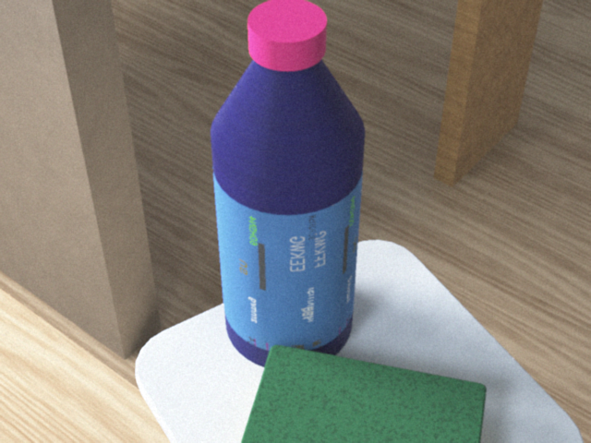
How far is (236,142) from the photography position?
387mm

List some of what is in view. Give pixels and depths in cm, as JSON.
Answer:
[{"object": "bottle", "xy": [287, 190], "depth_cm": 38.6}]

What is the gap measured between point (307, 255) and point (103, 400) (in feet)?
1.40

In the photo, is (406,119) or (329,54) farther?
(329,54)

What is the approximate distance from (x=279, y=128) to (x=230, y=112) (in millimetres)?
25

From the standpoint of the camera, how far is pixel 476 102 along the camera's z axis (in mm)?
1982

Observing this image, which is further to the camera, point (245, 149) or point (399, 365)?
point (399, 365)

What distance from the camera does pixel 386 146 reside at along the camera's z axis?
219.8 cm

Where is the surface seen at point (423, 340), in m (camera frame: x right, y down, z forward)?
(0.064, 0.060, 0.485)

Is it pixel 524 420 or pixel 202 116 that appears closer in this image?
pixel 524 420

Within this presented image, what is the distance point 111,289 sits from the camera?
1.63 m

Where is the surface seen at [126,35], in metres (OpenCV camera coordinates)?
(-0.437, -0.482, 2.507)

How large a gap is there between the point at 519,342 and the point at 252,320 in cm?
143.1

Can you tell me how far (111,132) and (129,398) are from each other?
72.6cm

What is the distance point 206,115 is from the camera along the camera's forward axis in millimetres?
2274

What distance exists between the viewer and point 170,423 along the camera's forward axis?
45.1 cm

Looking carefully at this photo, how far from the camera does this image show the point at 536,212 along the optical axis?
204.6 cm

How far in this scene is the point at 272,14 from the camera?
0.37 meters
